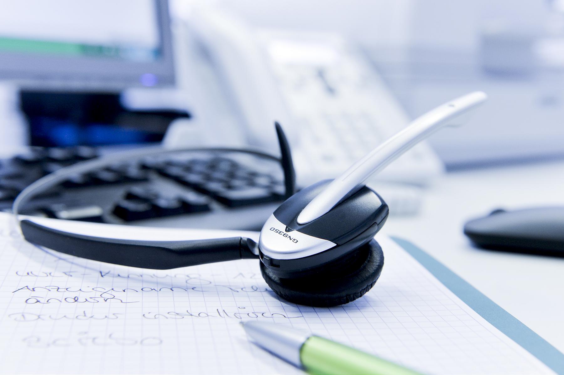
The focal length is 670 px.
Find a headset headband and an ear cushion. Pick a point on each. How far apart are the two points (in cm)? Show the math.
Headset headband: at (145, 246), depth: about 28.4 cm
Ear cushion: at (329, 282), depth: about 27.5 cm
Difference across the image: about 7.8 cm
Depth difference = 28.4 - 27.5 = 0.9 cm
Straight-line distance = sqrt(difference across the image^2 + depth difference^2) = sqrt(7.8^2 + 0.9^2) = 7.9 cm
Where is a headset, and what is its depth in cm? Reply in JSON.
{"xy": [290, 236], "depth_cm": 26.9}
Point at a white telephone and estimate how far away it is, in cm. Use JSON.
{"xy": [289, 97], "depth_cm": 56.2}
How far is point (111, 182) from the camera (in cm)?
43.2
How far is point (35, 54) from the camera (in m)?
0.481
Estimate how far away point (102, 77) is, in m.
0.516
